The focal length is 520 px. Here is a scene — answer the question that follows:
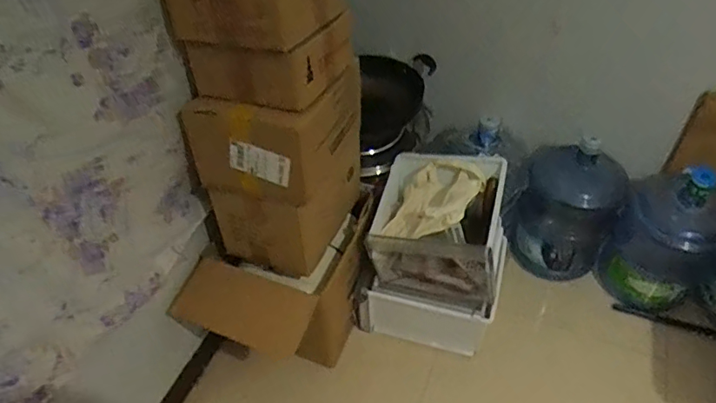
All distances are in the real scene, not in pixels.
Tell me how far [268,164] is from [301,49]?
21.8 centimetres

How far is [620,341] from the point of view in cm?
137.8

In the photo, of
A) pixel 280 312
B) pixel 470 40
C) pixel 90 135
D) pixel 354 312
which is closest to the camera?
pixel 90 135

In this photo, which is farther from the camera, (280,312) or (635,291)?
(635,291)

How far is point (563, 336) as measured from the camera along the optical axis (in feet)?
4.700

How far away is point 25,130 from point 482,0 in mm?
1220

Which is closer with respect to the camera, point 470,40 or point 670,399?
point 670,399

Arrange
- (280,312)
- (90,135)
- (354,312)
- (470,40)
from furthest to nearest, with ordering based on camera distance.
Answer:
(470,40), (354,312), (280,312), (90,135)

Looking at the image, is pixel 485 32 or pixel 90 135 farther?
pixel 485 32

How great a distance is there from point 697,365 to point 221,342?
3.852ft

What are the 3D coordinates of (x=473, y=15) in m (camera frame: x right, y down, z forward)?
(0.336, -0.543, 1.509)

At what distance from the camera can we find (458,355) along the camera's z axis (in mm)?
1435

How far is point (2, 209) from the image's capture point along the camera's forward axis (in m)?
0.748

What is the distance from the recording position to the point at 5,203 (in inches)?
29.53

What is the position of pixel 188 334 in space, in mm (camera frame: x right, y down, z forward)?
(-396, 311, 1206)

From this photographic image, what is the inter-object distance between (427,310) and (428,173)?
35.0 centimetres

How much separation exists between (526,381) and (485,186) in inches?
22.89

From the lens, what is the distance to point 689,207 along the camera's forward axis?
4.000 feet

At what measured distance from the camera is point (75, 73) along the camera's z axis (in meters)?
0.802

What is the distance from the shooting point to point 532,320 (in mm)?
1468

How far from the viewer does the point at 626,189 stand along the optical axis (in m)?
1.338

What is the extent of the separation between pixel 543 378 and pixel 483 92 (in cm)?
85.7

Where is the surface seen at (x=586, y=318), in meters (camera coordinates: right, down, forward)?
(0.630, 0.322, 1.425)
